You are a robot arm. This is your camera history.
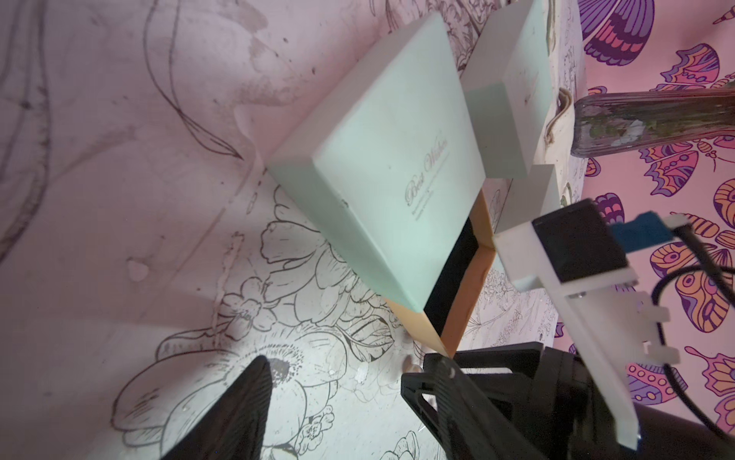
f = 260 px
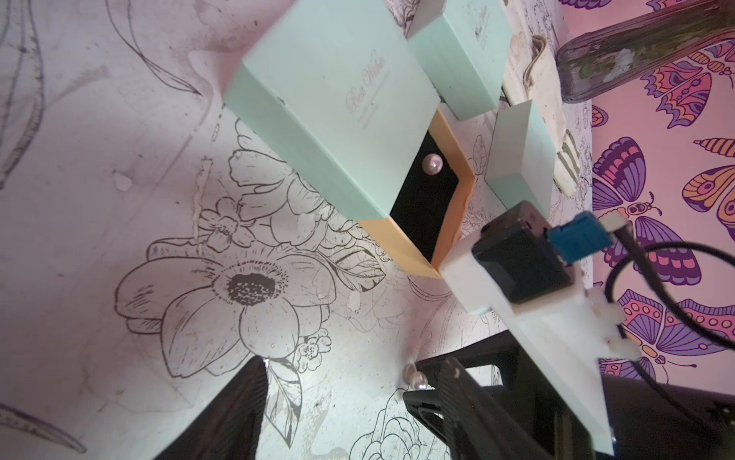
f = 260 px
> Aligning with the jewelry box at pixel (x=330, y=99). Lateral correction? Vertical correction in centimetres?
1 cm left; 8 cm up
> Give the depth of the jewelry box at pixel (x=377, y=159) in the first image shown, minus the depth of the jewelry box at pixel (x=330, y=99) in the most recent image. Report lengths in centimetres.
-2 cm
